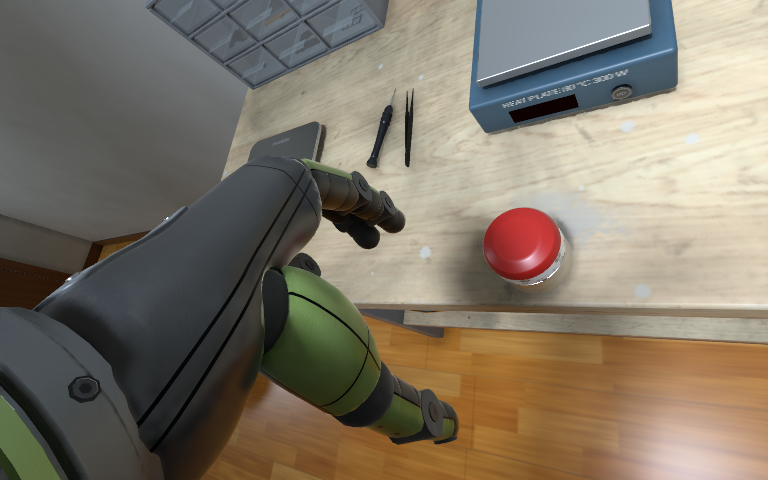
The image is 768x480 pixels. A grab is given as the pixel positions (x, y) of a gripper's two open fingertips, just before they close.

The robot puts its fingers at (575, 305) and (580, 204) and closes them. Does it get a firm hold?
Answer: No

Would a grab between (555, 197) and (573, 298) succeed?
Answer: No

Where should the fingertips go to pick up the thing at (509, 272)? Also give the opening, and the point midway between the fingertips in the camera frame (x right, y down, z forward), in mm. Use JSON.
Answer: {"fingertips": [[490, 284], [569, 219]], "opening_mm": 83, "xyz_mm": [122, 11, 334]}

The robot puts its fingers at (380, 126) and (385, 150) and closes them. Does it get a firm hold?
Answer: No

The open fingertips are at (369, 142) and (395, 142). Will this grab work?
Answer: Yes

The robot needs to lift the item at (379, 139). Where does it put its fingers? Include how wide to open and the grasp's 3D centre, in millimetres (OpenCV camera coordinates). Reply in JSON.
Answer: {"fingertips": [[371, 137], [395, 139]], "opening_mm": 43, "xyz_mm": [-1, -136, 530]}

